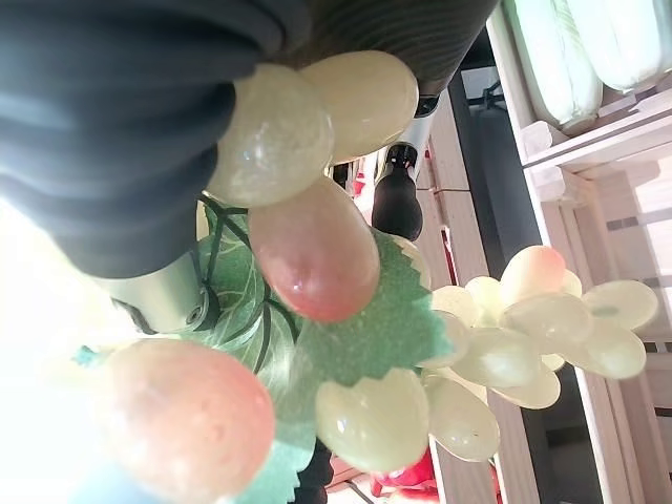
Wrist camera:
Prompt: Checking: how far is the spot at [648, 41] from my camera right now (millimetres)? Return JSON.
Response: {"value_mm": 300}

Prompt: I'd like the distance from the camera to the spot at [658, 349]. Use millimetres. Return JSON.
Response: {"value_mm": 393}

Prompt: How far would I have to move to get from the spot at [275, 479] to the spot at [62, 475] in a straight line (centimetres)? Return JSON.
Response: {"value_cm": 4}

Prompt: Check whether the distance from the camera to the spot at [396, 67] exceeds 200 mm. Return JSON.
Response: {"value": false}

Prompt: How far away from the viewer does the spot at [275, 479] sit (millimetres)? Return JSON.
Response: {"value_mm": 79}

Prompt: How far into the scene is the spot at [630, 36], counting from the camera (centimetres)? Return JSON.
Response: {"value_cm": 31}

